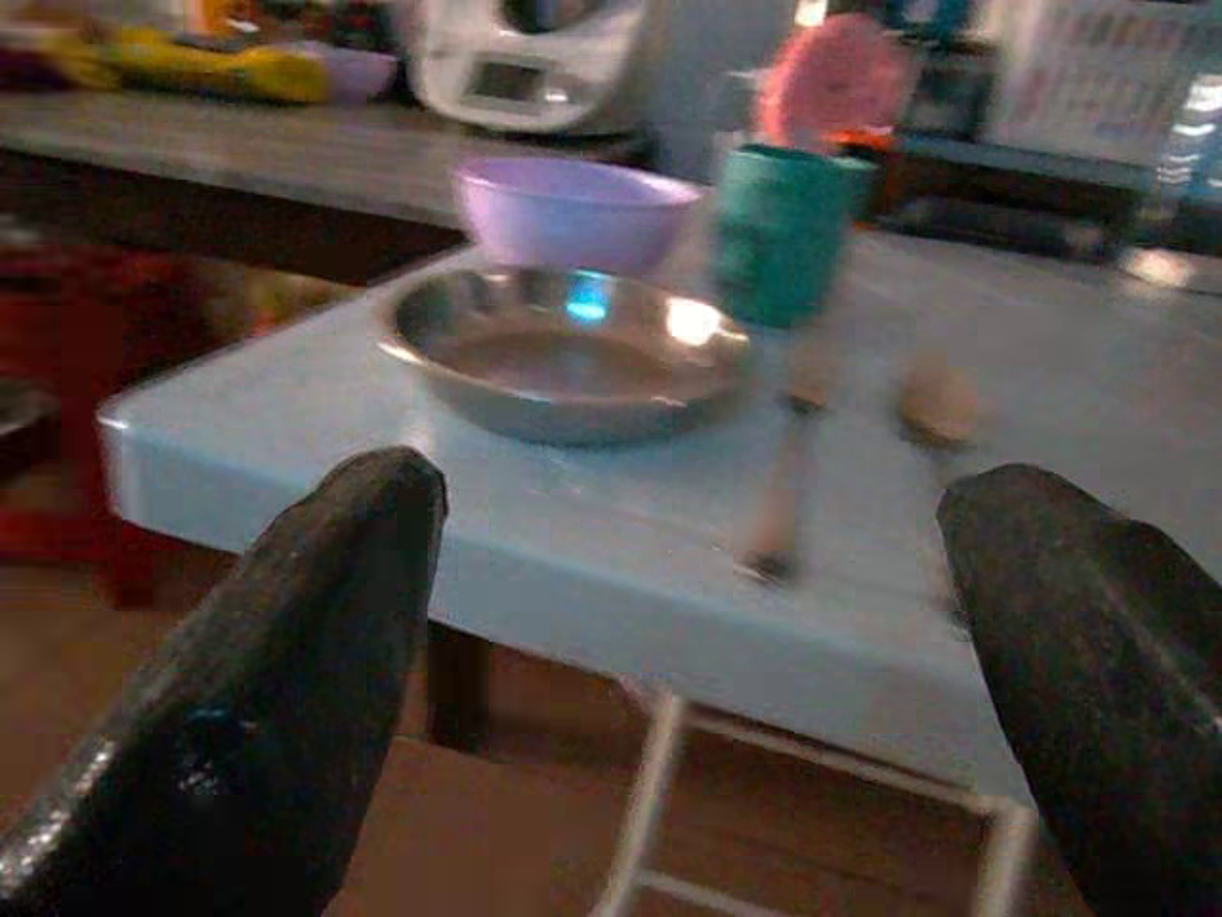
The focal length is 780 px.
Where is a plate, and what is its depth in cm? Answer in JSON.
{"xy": [575, 358], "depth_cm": 37.4}
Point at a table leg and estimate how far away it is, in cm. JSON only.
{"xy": [464, 696], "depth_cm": 96.4}
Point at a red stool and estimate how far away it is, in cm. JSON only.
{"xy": [96, 316], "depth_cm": 99.9}
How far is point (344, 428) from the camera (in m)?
0.291
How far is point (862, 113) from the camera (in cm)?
80.9
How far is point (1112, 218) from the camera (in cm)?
79.6
